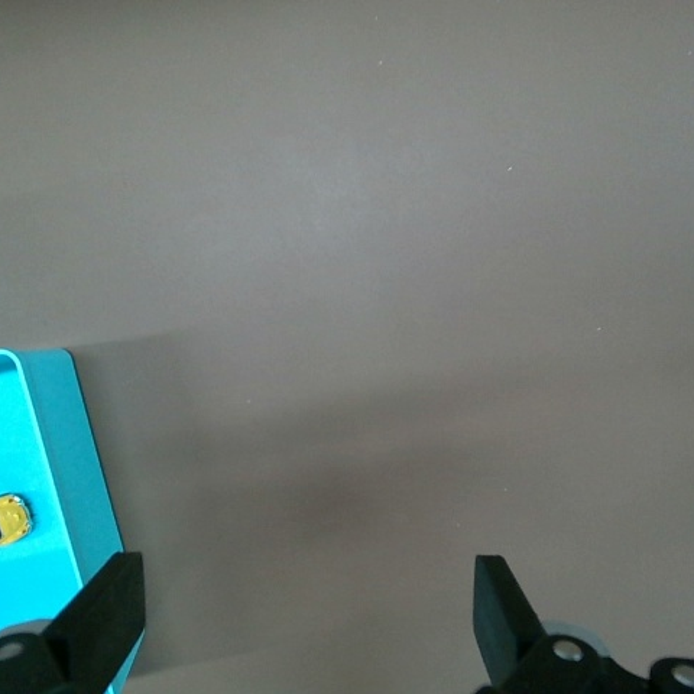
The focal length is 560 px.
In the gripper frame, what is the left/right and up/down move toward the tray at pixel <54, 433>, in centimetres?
left 23.3 cm / down 3.0 cm

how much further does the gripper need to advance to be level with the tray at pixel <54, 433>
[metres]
approx. 0.296 m

